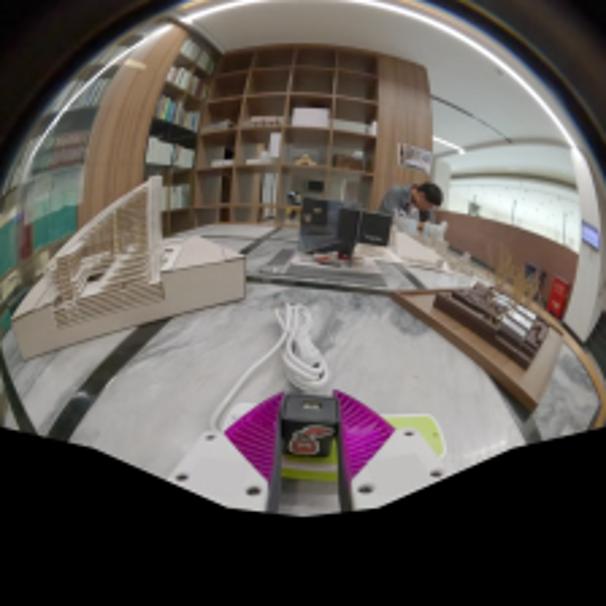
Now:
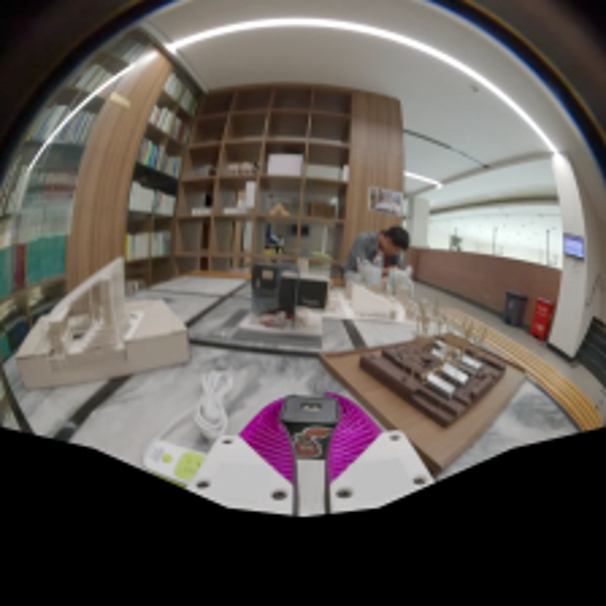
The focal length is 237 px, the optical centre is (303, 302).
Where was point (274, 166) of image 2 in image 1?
[299, 118]
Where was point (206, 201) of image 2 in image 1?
[226, 155]
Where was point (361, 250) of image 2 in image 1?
[394, 201]
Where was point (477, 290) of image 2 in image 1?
[497, 259]
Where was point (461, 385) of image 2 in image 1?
[527, 331]
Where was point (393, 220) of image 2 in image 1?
[423, 177]
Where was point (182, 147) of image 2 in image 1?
[201, 102]
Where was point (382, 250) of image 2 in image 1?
[415, 204]
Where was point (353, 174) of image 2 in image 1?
[381, 130]
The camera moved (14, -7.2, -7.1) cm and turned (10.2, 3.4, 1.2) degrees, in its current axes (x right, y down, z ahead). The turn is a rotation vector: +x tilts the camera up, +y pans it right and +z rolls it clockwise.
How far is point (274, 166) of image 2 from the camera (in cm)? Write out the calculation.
In image 1: (299, 118)
Lens distortion: too large to triangulate
Depth ≈ 269.1 cm
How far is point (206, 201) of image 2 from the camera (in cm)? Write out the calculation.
In image 1: (226, 155)
Lens distortion: too large to triangulate
Depth ≈ 347.5 cm
